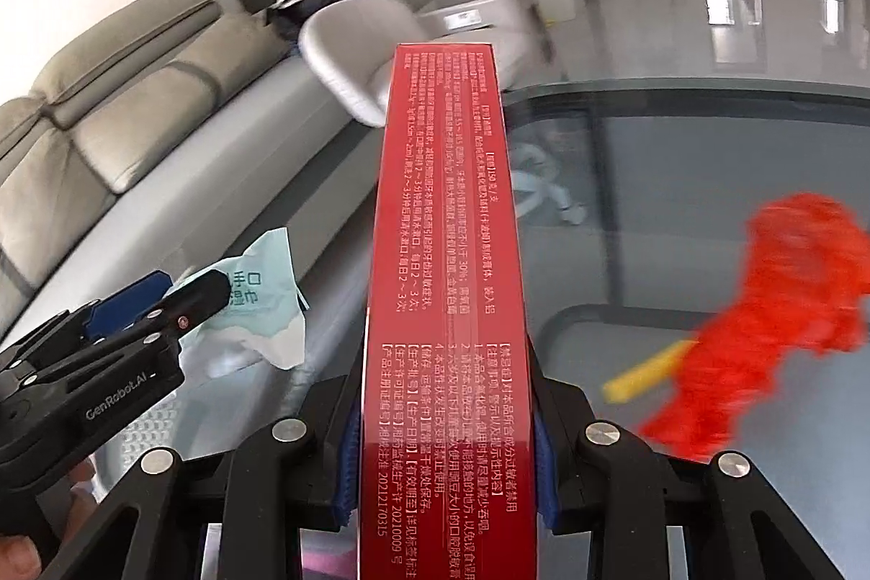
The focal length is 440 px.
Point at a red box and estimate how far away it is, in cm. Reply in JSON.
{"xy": [448, 530], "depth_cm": 7.5}
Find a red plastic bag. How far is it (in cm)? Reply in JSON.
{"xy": [812, 264], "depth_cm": 14.1}
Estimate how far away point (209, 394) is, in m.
0.45
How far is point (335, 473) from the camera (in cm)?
7.1
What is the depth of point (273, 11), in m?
1.09
